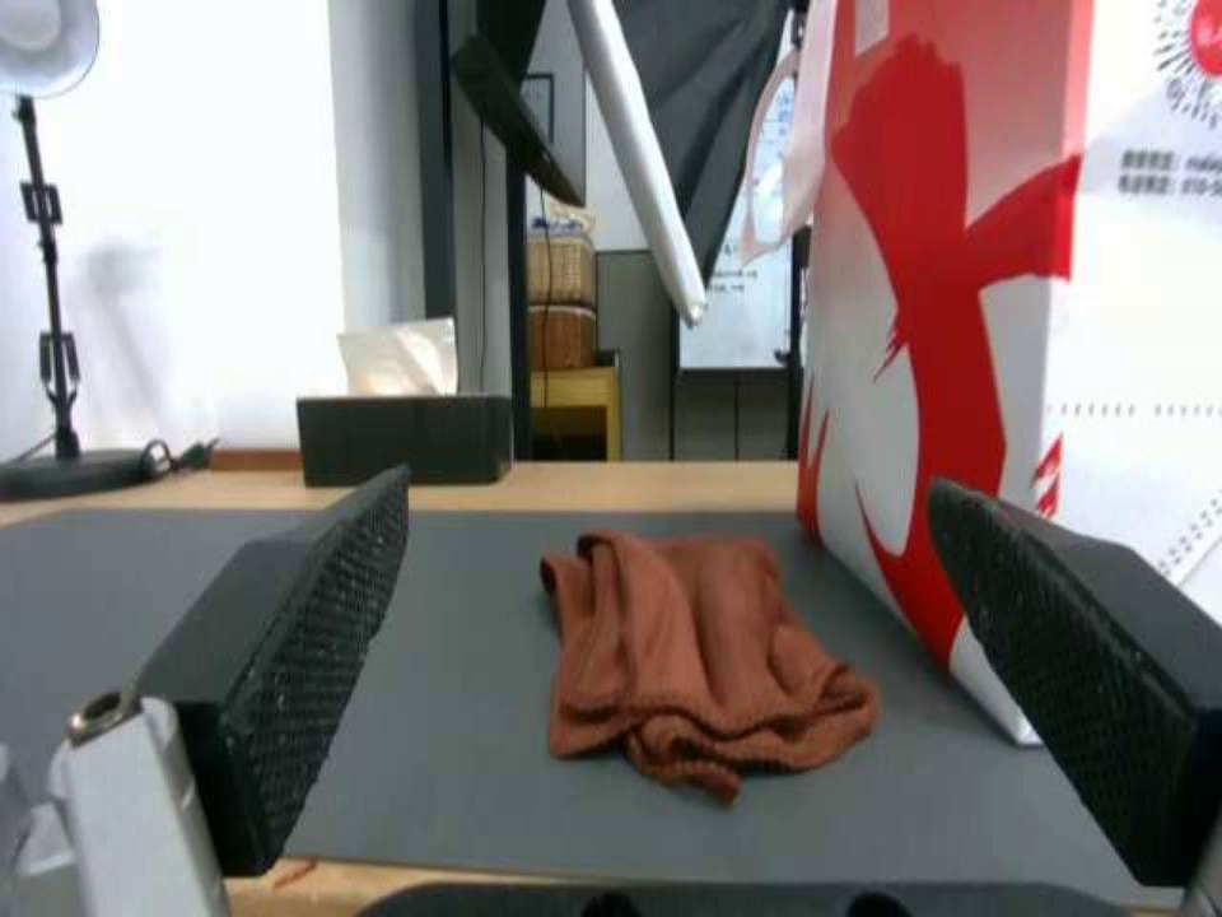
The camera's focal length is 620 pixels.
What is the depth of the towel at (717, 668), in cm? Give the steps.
Real size: about 13.3 cm
Edge pixels: (560, 659), (863, 677)
Apparent size = sqrt((863 - 560)^2 + (677 - 659)^2) = 304 px
Distance from the camera = focal length * real size / apparent size = 620 * 13.3 / 304 = 27.1 cm
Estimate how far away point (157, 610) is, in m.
0.387
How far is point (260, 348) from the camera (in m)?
0.898
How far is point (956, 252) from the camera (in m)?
0.262
